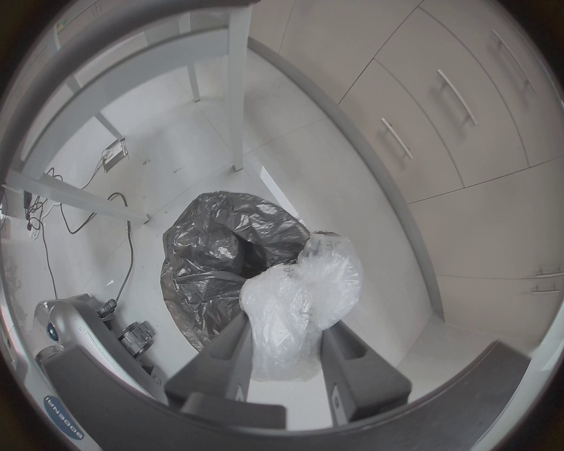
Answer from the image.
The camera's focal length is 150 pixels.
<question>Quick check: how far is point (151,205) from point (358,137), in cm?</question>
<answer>76.6 cm.</answer>
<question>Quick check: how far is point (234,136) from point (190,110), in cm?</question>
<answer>36.8 cm.</answer>
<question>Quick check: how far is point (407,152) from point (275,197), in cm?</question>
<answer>43.7 cm.</answer>
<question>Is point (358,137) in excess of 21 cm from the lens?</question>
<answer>Yep.</answer>
